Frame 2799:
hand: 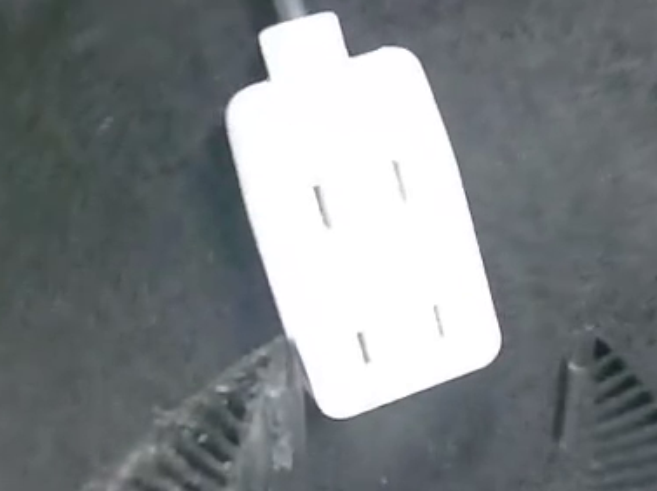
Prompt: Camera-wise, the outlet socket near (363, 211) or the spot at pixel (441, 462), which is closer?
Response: It looks like the outlet socket near (363, 211) is nearer.

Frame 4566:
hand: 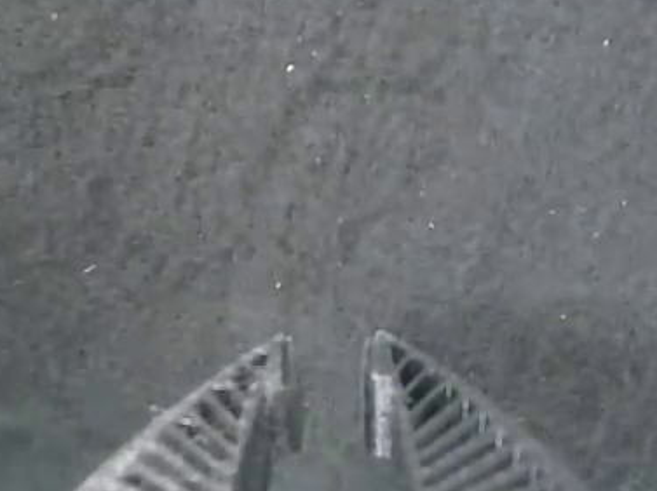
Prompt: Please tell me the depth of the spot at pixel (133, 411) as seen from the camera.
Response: I'd estimate 6 in.

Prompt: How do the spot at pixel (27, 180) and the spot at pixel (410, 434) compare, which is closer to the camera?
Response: That would be the spot at pixel (410, 434).

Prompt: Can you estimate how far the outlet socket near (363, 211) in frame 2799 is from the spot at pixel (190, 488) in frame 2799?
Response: Looks like 2 in.

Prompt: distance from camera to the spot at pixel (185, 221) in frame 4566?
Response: Its depth is about 6 in.

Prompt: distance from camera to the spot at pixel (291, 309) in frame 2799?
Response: Looks like 5 in.

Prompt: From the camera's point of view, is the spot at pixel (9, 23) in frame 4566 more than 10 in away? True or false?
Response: False.

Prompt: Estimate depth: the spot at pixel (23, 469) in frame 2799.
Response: Its depth is about 5 in.

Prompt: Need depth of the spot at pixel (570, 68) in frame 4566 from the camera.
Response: Close to 6 in.

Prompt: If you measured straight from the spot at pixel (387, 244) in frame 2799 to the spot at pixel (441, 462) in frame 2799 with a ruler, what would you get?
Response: ~2 in

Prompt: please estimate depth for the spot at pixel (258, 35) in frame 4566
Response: 6 in, roughly.

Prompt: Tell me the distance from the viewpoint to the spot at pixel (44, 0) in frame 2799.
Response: 5 in or so.

